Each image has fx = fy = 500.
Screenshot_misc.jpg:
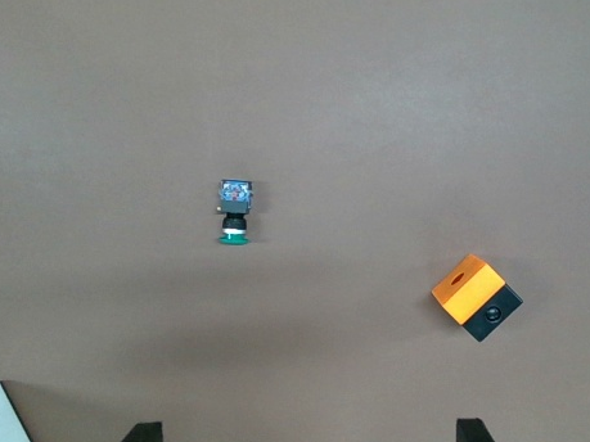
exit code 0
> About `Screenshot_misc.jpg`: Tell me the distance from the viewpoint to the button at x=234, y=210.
Looks like 615 mm.
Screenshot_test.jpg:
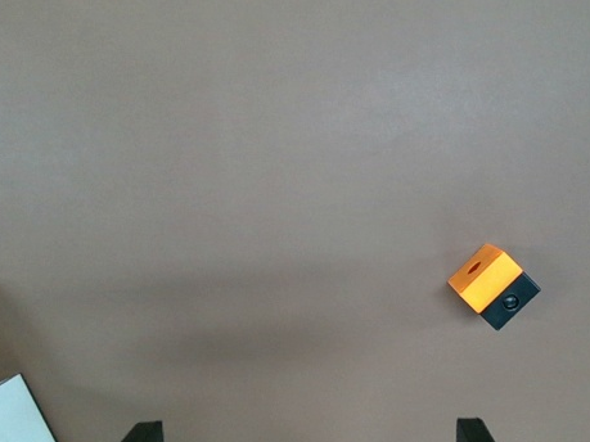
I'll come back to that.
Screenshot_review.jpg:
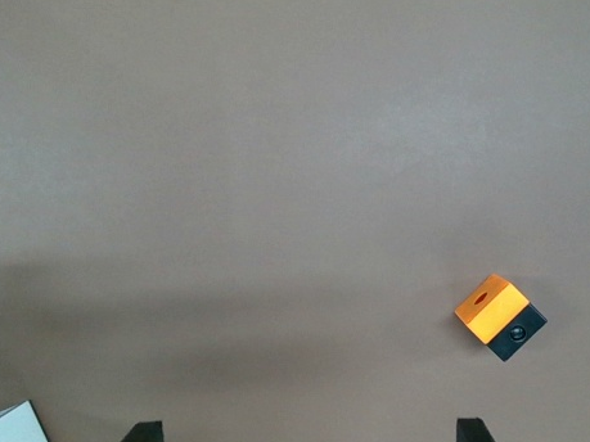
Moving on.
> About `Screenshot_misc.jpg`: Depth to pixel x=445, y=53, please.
Roughly 599 mm from the viewpoint.
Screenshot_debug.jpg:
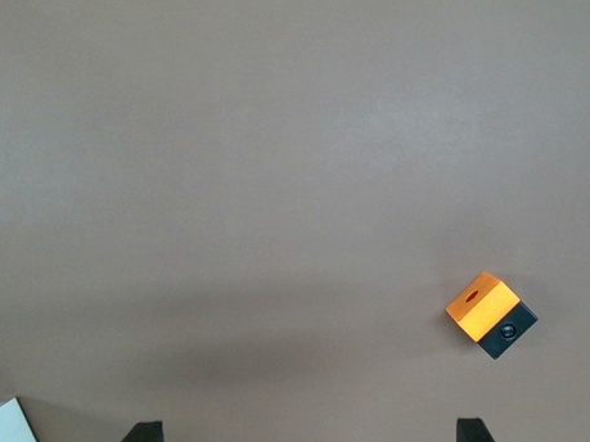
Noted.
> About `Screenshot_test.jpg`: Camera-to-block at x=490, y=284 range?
It's about 548 mm away.
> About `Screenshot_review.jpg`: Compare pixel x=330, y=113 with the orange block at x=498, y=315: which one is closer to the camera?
That's the orange block at x=498, y=315.
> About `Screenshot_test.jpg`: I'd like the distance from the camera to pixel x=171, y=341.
Around 673 mm.
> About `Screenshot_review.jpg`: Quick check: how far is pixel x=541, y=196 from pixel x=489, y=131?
approx 106 mm
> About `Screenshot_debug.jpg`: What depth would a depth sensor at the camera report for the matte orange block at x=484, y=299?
Maybe 552 mm.
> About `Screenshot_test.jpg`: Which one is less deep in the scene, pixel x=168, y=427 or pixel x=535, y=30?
Going with pixel x=535, y=30.
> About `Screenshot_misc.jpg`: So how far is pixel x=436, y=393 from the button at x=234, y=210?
Around 359 mm.
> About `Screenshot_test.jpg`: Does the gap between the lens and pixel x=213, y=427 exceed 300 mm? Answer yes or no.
Yes
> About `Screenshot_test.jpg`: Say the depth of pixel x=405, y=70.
Depth: 607 mm.
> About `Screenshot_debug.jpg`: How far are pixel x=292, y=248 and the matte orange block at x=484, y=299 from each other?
~247 mm
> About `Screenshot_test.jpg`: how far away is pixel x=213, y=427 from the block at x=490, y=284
About 417 mm apart.
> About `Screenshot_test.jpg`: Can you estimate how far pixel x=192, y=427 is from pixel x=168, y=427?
I'd say 32 mm.
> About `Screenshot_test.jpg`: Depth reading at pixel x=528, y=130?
It's about 598 mm away.
